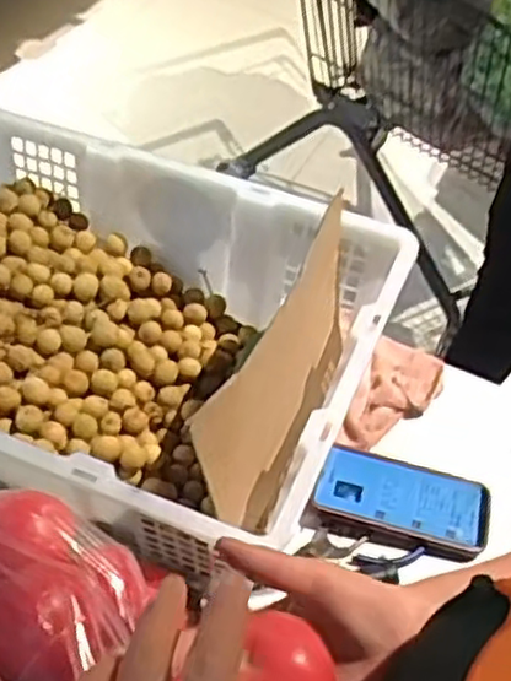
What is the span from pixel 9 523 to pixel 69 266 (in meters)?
0.437

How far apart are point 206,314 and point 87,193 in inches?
6.98

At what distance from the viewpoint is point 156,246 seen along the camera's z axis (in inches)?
35.76

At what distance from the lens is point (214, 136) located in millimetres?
2367

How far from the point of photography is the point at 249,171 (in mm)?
2225

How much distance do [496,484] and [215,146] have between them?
1630 millimetres

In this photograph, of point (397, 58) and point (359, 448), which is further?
point (397, 58)

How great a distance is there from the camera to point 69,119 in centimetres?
253.4

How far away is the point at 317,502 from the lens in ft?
2.539

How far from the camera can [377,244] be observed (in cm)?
81.4

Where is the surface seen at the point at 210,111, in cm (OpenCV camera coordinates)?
(-14.2, -67.9, 266.2)

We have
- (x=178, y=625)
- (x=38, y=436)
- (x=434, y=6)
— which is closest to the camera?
(x=178, y=625)

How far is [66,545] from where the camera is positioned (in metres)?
0.465

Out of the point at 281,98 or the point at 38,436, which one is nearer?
the point at 38,436

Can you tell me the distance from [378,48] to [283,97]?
0.986 metres

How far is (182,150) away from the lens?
236.7 cm

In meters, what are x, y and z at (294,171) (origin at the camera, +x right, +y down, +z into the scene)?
(0.091, -0.417, 2.225)

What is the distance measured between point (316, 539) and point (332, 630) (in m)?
0.346

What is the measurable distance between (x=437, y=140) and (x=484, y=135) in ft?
0.358

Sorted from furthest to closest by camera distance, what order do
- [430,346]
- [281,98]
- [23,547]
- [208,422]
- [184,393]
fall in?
[281,98] > [430,346] > [184,393] > [208,422] > [23,547]

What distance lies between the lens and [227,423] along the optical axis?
609 mm

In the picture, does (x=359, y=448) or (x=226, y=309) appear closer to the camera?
(x=359, y=448)

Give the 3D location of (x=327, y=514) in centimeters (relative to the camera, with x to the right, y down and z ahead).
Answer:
(6.5, 16.0, 77.2)
